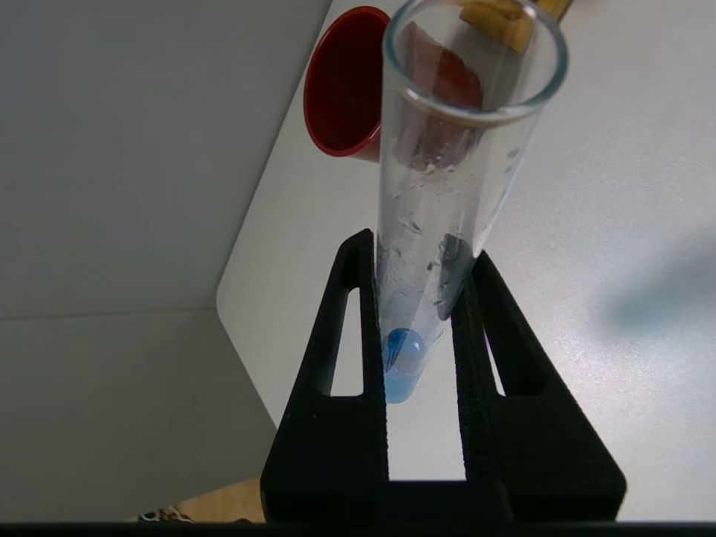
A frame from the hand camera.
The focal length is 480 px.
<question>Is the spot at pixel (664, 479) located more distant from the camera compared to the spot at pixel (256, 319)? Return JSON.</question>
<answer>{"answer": false}</answer>
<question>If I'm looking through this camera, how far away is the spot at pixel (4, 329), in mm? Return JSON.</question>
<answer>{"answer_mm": 481}</answer>
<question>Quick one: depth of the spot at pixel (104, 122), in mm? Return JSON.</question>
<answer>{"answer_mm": 401}</answer>
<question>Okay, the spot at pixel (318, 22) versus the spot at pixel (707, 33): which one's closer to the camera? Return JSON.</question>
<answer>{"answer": "spot at pixel (707, 33)"}</answer>
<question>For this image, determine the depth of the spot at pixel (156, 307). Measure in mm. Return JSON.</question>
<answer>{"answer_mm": 563}</answer>
